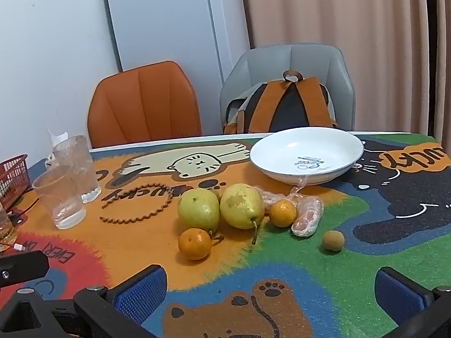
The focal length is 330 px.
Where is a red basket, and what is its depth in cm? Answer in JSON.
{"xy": [10, 180], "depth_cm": 65.7}
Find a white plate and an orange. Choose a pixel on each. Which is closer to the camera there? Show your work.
White plate: at (316, 153), depth ~ 63.1 cm
Orange: at (195, 241), depth ~ 40.4 cm
Comparison: 40.4 < 63.1
Closer to the camera: orange
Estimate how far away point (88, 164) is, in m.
0.58
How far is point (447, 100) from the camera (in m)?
1.60
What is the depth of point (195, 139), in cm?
81.1
